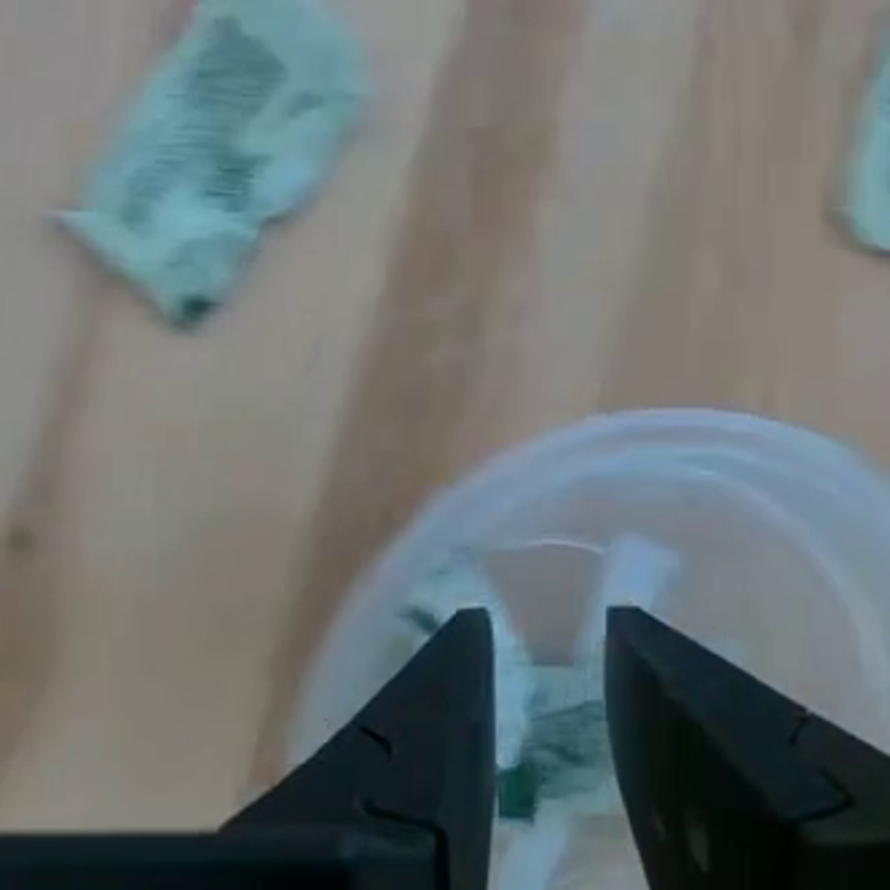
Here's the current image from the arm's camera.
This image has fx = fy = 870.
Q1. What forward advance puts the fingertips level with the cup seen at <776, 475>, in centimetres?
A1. about 6.2 centimetres

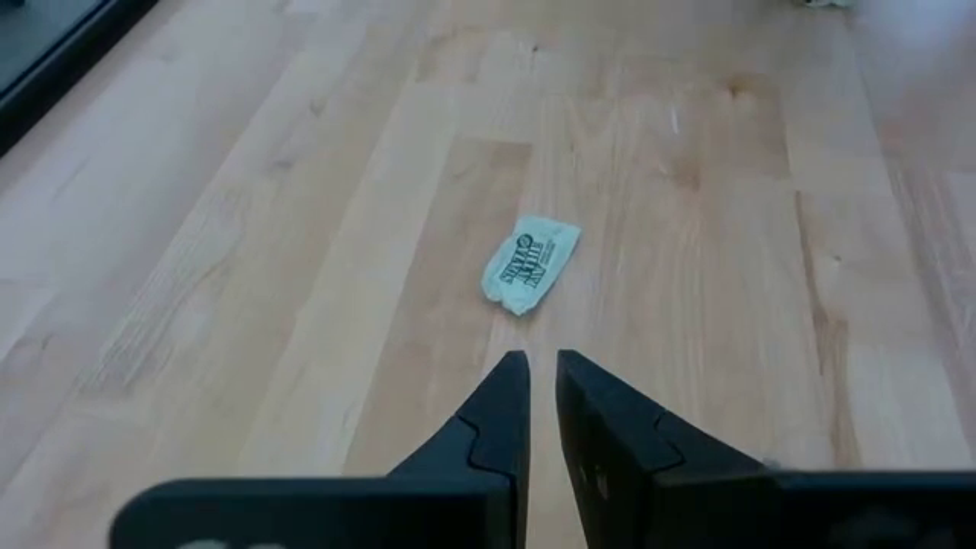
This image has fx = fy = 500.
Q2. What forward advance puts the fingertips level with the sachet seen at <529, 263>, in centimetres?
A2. about 13.1 centimetres

